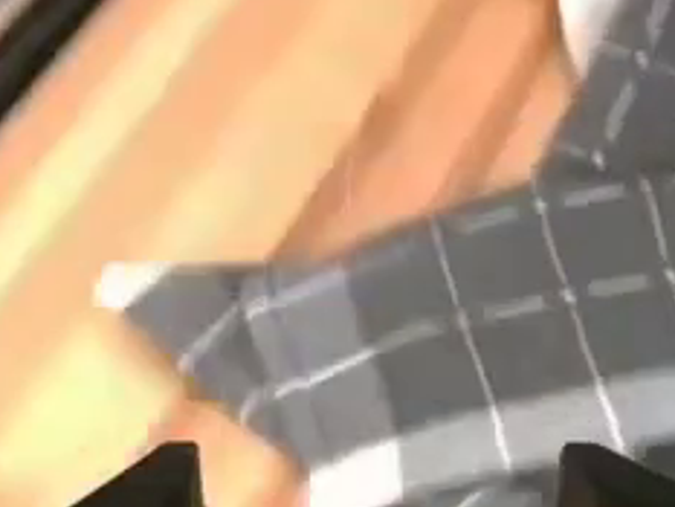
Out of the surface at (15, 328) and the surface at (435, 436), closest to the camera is the surface at (435, 436).
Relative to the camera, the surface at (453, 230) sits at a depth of 33.8 cm.
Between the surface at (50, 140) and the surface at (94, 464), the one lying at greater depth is the surface at (50, 140).
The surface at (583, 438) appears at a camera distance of 30.2 cm.
